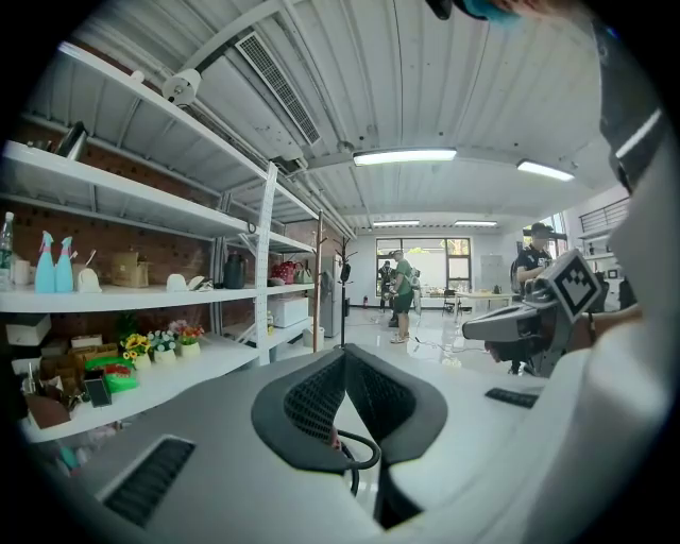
<question>Distance between the surface at (427,338) and the surface at (255,291) please
In metres, please.</question>
<answer>About 2.92 m</answer>
<question>i need the depth for the surface at (255,291)
In metres, please.</question>
<answer>About 0.97 m</answer>
<question>Tell me the distance from the camera to the surface at (427,338). In metres, please.</question>
<answer>About 2.64 m</answer>
<question>Does the surface at (429,251) lie farther from the camera than the surface at (270,194)? Answer yes or no.</question>
<answer>Yes</answer>
<question>If I drew a straight line from the surface at (465,310) to the surface at (374,131), how long would it be in metres?</question>
<answer>About 5.74 m</answer>
<question>Looking from the camera, how much further away is the surface at (444,347) than the surface at (374,131) in metres?</question>
<answer>About 0.62 m</answer>
